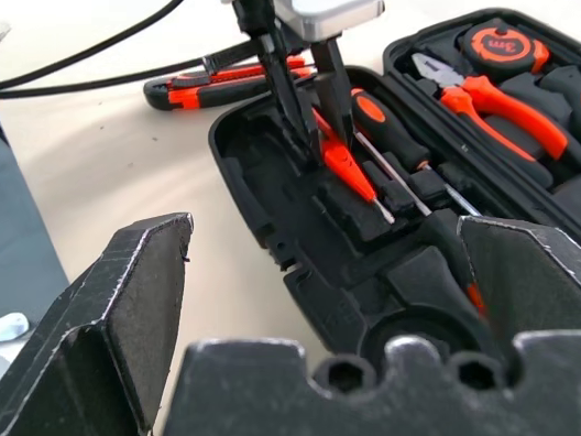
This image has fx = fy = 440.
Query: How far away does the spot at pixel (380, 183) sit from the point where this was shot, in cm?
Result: 27.1 centimeters
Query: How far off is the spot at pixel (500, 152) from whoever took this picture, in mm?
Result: 272 millimeters
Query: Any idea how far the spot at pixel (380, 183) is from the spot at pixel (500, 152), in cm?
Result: 7.8 centimeters
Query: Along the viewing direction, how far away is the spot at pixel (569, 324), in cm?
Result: 6.4 centimeters
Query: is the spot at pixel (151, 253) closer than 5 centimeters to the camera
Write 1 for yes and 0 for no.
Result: 0
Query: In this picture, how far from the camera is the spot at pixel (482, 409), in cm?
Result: 4.4 centimeters
